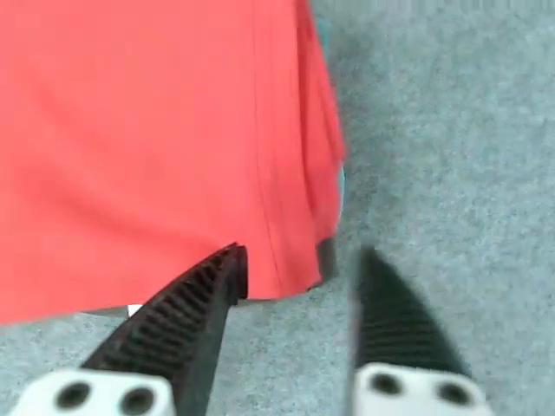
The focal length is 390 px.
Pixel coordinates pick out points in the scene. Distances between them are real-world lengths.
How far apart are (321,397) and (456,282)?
123 millimetres

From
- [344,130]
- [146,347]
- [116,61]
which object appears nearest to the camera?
[146,347]

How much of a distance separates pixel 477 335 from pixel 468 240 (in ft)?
0.236

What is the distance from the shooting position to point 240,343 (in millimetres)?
261

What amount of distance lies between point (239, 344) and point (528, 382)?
22.2 cm

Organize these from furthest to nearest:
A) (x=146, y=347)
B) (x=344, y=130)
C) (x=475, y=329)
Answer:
(x=475, y=329) > (x=344, y=130) > (x=146, y=347)

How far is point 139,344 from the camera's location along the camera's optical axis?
88mm

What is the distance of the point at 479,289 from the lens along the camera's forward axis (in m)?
0.277

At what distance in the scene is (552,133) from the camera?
264mm

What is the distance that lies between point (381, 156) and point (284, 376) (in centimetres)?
16.1

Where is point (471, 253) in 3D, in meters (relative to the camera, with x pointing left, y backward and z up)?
(-0.136, -0.272, -0.035)

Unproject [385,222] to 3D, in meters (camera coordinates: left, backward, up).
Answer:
(-0.075, -0.260, -0.013)

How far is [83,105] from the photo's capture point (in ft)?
0.671

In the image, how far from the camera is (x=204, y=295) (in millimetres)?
107

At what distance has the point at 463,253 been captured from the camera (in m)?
0.271

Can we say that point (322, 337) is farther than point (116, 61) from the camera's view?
Yes

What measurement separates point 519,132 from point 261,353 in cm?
22.5

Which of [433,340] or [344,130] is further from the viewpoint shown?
[344,130]

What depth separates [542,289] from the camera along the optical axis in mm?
284

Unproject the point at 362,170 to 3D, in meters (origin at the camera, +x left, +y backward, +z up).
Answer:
(-0.057, -0.252, 0.021)

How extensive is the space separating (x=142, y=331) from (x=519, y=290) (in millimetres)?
282

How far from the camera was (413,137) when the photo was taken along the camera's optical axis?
0.253 m

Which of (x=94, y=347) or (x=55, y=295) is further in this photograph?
(x=94, y=347)
